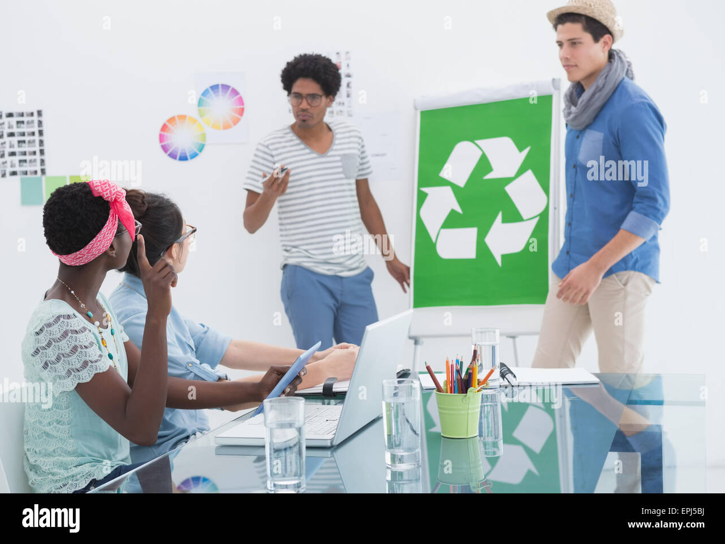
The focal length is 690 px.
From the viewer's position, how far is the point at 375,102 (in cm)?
328

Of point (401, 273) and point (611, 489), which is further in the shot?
point (401, 273)

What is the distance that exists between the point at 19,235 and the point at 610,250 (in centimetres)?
286

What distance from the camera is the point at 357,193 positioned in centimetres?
322

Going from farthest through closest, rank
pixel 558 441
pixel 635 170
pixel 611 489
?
pixel 635 170, pixel 558 441, pixel 611 489

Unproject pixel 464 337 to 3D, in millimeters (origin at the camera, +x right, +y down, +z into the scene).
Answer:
(470, 301, 3206)

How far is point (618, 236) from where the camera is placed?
238 centimetres

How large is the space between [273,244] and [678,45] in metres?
2.06

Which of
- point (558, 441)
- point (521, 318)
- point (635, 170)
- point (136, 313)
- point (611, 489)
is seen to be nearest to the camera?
point (611, 489)

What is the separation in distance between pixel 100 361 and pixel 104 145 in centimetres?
242

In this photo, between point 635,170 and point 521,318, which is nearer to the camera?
point 635,170

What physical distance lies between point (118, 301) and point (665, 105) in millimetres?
2541

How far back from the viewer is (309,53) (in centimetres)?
331

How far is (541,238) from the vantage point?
3021 millimetres

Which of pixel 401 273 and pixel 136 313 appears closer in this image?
pixel 136 313

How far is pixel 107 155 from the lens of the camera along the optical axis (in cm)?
348

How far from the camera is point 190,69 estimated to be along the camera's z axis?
340cm

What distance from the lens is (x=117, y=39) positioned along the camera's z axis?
3.44 m

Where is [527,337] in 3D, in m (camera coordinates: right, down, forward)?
(0.78, 0.31, 3.27)

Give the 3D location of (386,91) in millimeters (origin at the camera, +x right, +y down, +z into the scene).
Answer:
(112, -849, 3267)

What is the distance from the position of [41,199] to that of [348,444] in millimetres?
2876

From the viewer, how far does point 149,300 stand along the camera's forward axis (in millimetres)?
1385

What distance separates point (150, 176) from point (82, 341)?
2.28m
